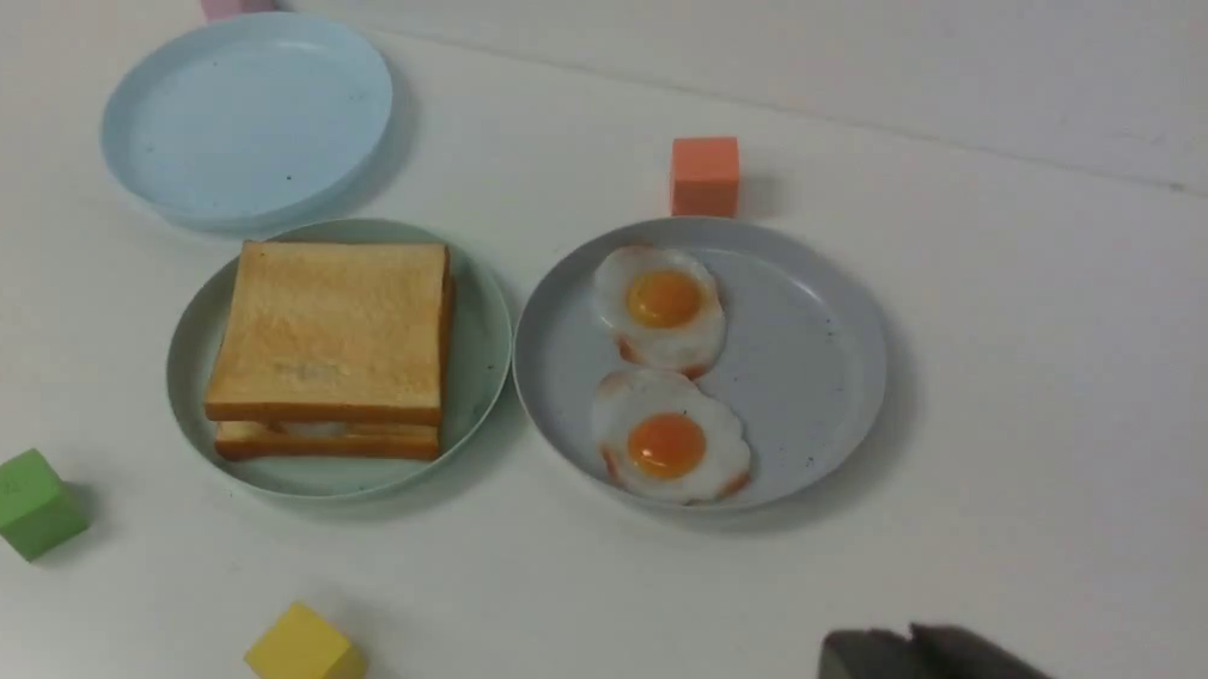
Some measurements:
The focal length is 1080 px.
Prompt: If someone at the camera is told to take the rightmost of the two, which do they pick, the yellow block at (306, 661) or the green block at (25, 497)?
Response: The yellow block

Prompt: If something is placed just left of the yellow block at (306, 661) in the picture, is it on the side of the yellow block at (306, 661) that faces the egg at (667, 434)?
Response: No

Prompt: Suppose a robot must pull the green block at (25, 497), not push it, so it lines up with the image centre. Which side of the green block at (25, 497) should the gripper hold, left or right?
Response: Right

